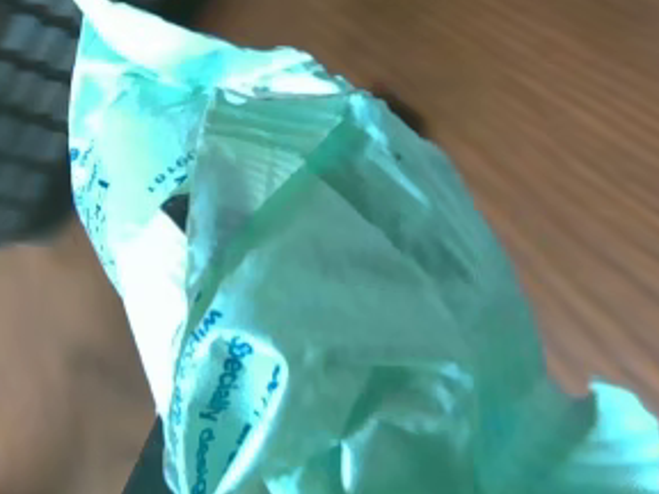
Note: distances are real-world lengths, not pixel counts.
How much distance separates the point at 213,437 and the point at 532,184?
0.926 feet

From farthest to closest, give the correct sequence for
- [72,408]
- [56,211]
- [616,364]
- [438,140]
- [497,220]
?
1. [56,211]
2. [72,408]
3. [438,140]
4. [497,220]
5. [616,364]

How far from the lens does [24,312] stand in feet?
2.014

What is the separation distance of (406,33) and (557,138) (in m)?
0.114

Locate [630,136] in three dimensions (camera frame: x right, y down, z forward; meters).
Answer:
(0.120, -0.045, 0.309)

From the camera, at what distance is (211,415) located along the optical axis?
7.2 centimetres

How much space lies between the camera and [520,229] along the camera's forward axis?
13.02 inches

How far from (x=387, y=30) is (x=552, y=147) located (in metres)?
0.128

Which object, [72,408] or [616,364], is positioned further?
[72,408]

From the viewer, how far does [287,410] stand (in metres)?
0.071

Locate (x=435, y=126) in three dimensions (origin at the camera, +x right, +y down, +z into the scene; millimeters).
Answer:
(52, -60, 373)

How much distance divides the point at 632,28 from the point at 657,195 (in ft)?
0.244

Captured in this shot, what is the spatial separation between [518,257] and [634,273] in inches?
1.89

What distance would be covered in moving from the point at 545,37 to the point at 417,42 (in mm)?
72

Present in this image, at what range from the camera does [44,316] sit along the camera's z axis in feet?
1.926

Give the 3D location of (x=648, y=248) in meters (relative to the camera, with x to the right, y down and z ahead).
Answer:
(0.119, 0.000, 0.295)

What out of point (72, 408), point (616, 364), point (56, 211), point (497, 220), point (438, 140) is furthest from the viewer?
point (56, 211)

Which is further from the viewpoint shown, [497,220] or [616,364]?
[497,220]

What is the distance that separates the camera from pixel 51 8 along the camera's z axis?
0.459 m

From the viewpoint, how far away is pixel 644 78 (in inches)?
12.19

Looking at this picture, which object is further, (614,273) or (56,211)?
(56,211)

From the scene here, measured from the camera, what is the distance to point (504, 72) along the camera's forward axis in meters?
0.353

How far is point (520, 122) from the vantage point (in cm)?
34.2
